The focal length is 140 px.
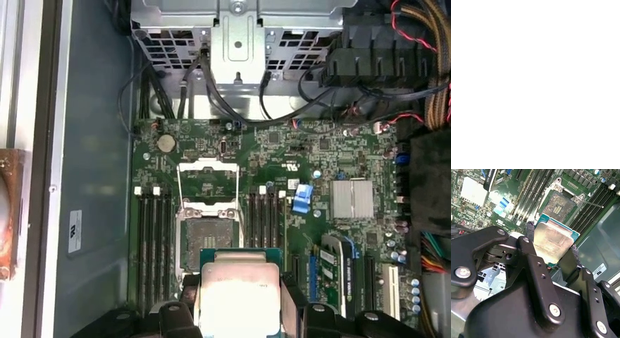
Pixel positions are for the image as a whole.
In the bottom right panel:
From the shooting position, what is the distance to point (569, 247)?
14.9 centimetres

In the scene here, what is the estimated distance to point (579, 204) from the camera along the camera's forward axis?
10.88 inches

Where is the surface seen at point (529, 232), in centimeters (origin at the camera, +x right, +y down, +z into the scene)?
(-0.6, -2.0, 13.1)

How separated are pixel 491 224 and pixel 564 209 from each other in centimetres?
16.3

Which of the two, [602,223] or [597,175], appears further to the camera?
[602,223]

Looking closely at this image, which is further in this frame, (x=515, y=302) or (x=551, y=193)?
(x=551, y=193)

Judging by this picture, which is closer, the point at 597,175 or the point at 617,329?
the point at 617,329

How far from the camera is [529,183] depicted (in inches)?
10.21

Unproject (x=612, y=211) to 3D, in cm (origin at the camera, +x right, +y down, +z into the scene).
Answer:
(15.5, -8.5, 27.7)

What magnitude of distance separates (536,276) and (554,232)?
0.242ft

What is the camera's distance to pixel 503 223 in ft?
1.024

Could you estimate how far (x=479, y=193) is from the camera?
0.269m

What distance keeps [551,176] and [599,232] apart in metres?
0.144

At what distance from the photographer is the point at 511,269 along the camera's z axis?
115mm

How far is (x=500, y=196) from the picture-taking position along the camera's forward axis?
0.913 ft

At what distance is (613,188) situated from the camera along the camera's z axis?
24.0 centimetres

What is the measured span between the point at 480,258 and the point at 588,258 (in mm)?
231

